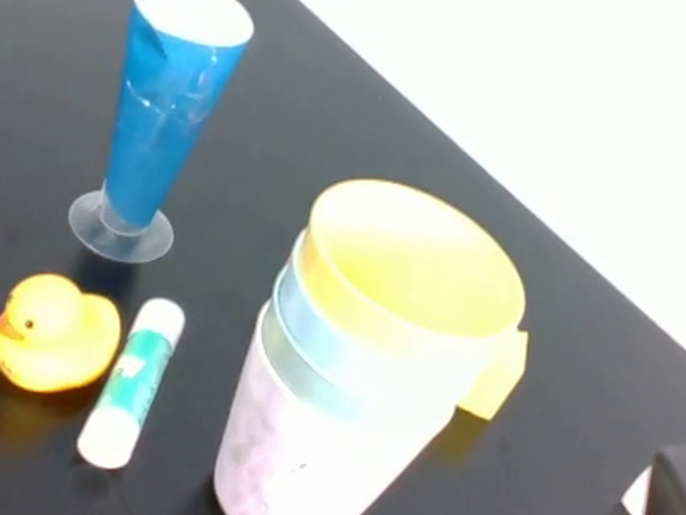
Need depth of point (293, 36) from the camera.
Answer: 68.5 centimeters
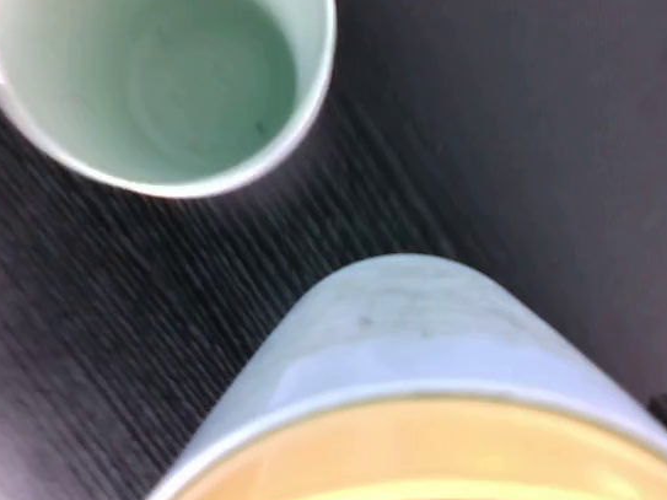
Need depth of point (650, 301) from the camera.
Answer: 27.3 centimeters
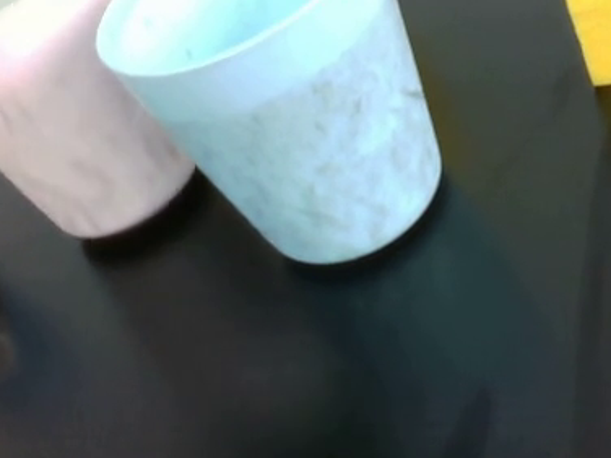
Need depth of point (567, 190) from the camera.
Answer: 24.1 centimeters
